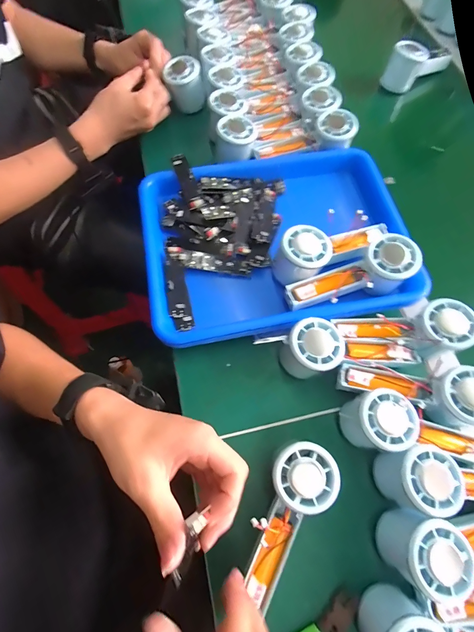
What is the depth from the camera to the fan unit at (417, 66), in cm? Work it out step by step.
Opposite edges: (418, 42), (396, 94)
Real size across the view ≈ 10.7 cm
Apparent size = √((418 - 396)² + (94 - 42)²) = 56 px
Focal length ≈ 310 px
Distance from the camera = focal length × real size / apparent size = 310 × 10.7 / 56 = 59.2 cm
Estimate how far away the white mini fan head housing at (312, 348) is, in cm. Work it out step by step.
Opposite edges: (280, 349), (345, 349)
Real size across the view ≈ 7.5 cm
Apparent size = 345 - 280 = 65 px
Distance from the camera = focal length × real size / apparent size = 310 × 7.5 / 65 = 35.8 cm
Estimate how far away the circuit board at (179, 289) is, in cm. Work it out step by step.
Opposite edges: (170, 257), (184, 331)
Real size across the view ≈ 9.3 cm
Apparent size = √((184 - 170)² + (331 - 257)²) = 75 px
Distance from the camera = focal length × real size / apparent size = 310 × 9.3 / 75 = 38.4 cm
